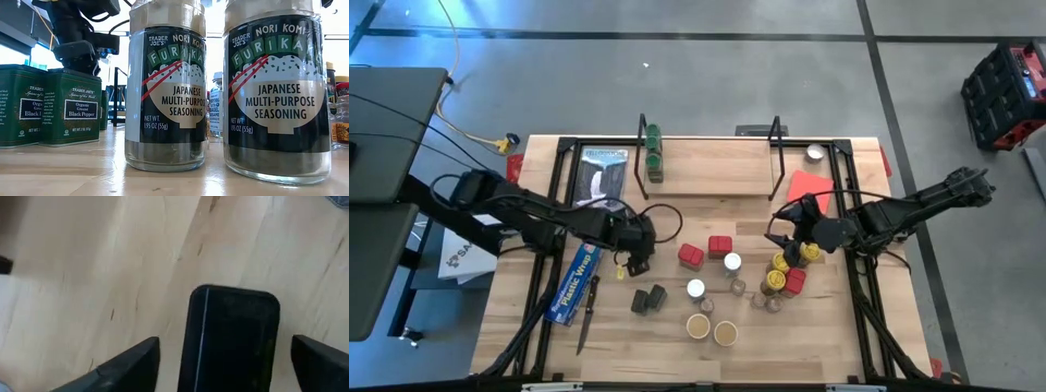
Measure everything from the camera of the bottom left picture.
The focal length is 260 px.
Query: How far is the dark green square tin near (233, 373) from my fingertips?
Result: 1.1 inches.
